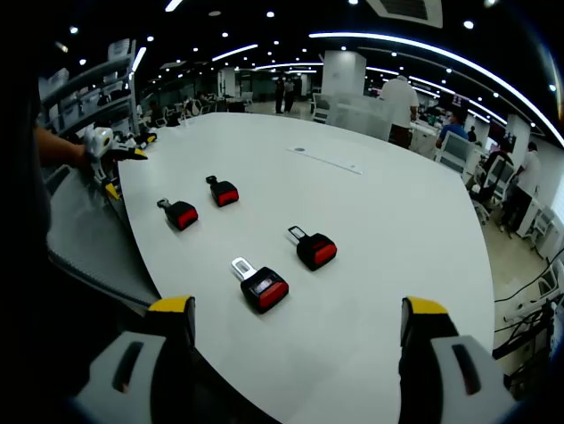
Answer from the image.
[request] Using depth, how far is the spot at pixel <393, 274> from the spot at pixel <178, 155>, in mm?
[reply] ~630 mm
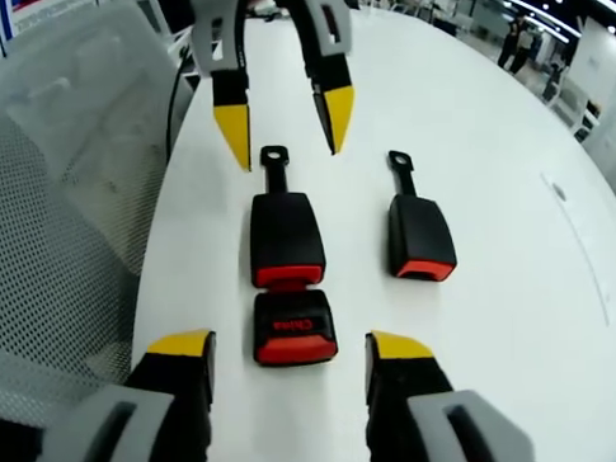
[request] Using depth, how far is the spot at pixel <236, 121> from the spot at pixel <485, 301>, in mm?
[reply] ~248 mm
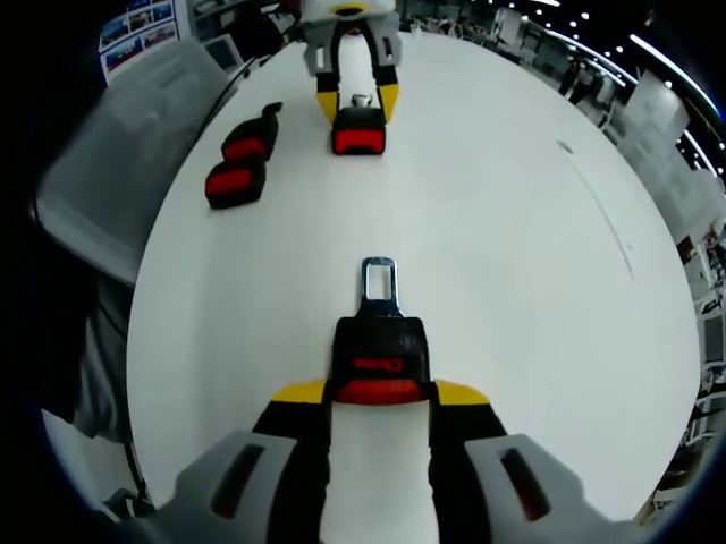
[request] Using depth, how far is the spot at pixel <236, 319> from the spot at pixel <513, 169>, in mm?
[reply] ~312 mm
